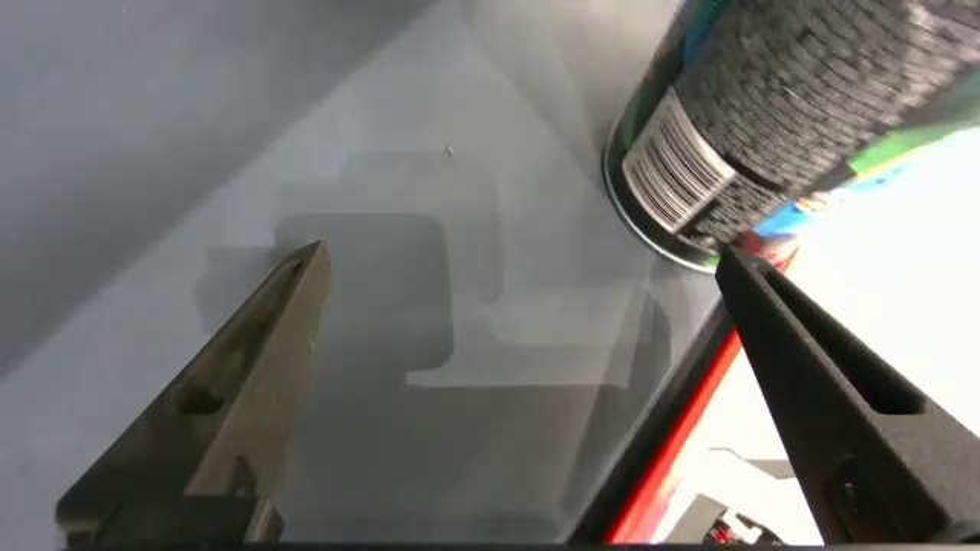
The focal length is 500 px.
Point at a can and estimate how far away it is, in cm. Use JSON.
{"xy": [798, 94], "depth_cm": 9.0}
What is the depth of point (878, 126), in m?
0.086
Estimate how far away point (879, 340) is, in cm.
16.2
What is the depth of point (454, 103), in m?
0.164
